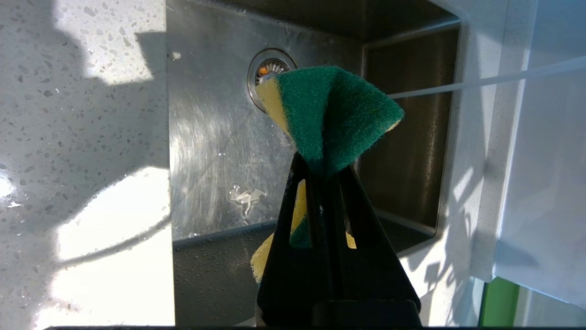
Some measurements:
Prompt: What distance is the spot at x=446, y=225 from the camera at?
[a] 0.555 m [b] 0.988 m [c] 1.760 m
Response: a

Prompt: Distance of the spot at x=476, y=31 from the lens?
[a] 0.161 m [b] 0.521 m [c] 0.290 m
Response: b

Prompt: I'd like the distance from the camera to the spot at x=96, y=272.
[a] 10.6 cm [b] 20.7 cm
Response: b

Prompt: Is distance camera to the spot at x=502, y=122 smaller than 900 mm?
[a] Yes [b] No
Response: a

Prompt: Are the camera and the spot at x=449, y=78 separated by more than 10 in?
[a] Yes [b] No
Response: a

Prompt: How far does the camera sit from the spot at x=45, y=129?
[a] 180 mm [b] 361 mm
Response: a

